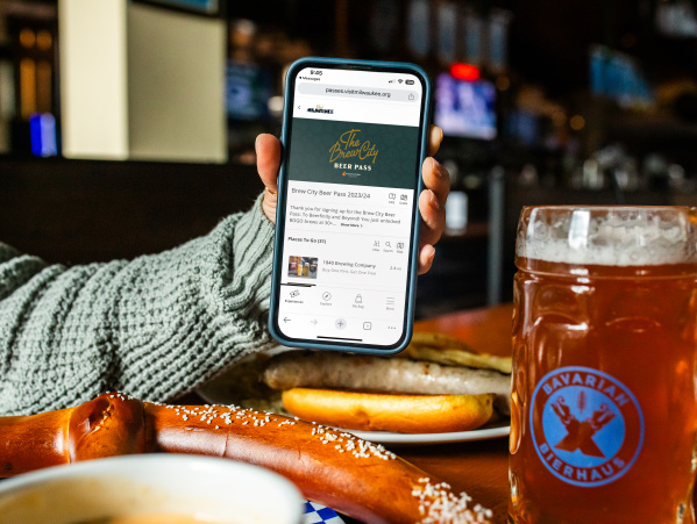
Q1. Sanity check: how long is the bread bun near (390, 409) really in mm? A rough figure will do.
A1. About 122 millimeters, I think.

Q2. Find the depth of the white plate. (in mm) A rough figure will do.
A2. Its depth is about 535 millimeters.

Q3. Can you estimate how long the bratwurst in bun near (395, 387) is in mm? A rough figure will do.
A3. Around 151 millimeters long.

